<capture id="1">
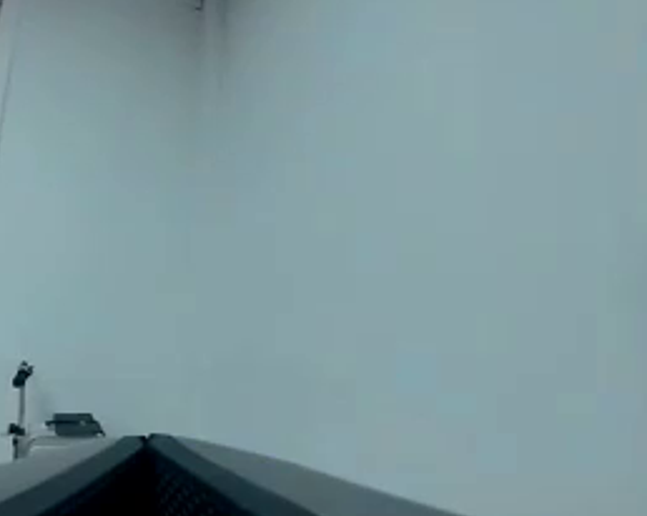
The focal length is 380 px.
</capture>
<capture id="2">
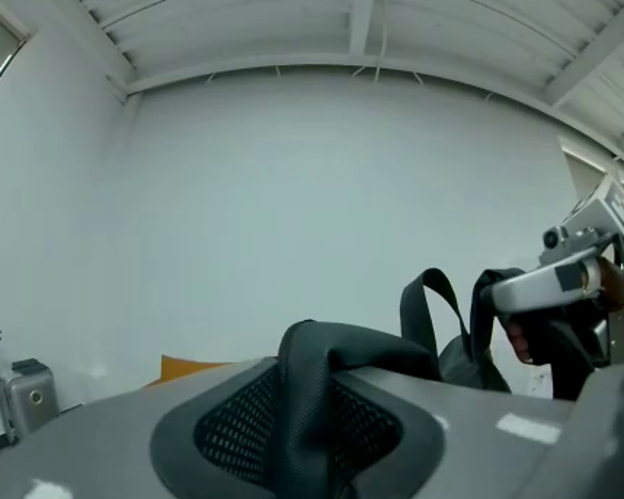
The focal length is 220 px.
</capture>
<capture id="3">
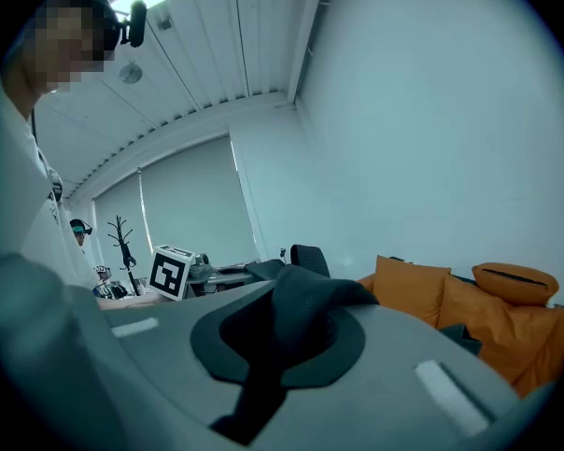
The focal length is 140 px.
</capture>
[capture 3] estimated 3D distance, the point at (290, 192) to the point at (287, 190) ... 0.06 metres
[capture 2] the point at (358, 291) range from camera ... 1.22 metres
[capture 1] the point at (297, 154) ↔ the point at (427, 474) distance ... 1.00 metres
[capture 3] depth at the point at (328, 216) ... 1.85 metres
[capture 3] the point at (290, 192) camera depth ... 1.82 metres
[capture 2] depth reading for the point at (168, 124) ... 1.46 metres
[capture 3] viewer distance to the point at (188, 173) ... 1.92 metres
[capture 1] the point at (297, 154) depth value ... 1.30 metres
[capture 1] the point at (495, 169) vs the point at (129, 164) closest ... the point at (495, 169)
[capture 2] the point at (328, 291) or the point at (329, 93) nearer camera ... the point at (328, 291)
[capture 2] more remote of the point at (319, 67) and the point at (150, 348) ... the point at (319, 67)
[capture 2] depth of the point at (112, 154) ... 1.37 metres
